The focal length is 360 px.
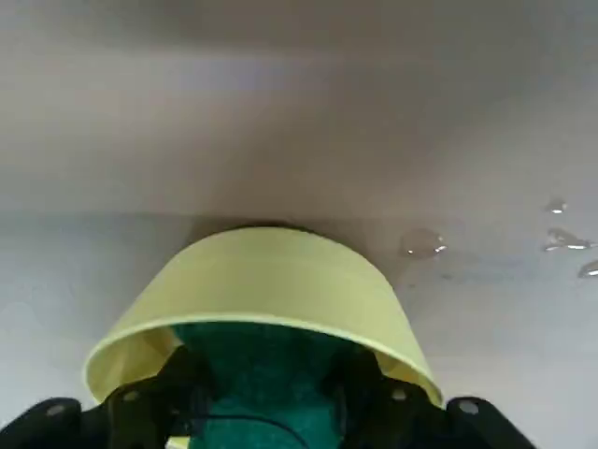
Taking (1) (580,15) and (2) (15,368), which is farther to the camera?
(2) (15,368)

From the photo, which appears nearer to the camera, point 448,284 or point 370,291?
point 370,291

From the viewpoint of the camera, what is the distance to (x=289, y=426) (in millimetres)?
121

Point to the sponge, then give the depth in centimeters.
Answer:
(266, 380), 11.9 centimeters

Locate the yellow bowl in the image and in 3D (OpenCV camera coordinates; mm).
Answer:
(261, 281), at (-11, 14, 94)

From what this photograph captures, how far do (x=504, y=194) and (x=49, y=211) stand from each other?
152 mm

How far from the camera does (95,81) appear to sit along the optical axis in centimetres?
9.4

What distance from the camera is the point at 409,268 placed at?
0.451 feet

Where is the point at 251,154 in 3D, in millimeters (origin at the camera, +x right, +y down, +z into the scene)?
(-15, -22, 107)

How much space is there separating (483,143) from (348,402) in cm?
8.5

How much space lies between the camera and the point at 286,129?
3.97 inches

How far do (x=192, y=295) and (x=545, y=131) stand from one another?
103mm

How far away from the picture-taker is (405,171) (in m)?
0.108

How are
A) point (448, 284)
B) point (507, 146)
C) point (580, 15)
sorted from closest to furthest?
point (580, 15) → point (507, 146) → point (448, 284)

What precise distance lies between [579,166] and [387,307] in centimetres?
6.9

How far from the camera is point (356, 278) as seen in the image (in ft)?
0.361

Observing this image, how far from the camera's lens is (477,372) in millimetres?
189

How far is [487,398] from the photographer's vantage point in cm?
20.9

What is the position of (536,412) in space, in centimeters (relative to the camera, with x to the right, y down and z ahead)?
(14.4, 11.3, 22.0)
